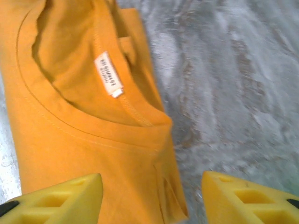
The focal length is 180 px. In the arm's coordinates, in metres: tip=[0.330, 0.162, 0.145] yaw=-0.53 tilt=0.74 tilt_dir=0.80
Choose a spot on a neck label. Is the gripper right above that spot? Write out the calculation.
Neck label: pixel (108, 74)
Where the gripper would land: (135, 174)
Offset right in the image ≈ -0.026 m
Offset up in the image ≈ 0.092 m
Image right, in the arm's axes = (cos(yaw), sin(yaw)) = (cos(-0.53), sin(-0.53)) = (0.863, -0.506)
Image up, in the arm's axes = (-sin(yaw), cos(yaw)) = (0.506, 0.863)
Move = offset right × image right + offset up × image up = -0.026 × (0.863, -0.506) + 0.092 × (0.506, 0.863) = (0.024, 0.093) m
Goal = tip + move = (0.330, 0.162) + (0.024, 0.093) = (0.354, 0.255) m
Length of the move = √(0.024² + 0.093²) = 0.096 m
Lined up (within 0.02 m)? 0.096 ≥ 0.02, so no
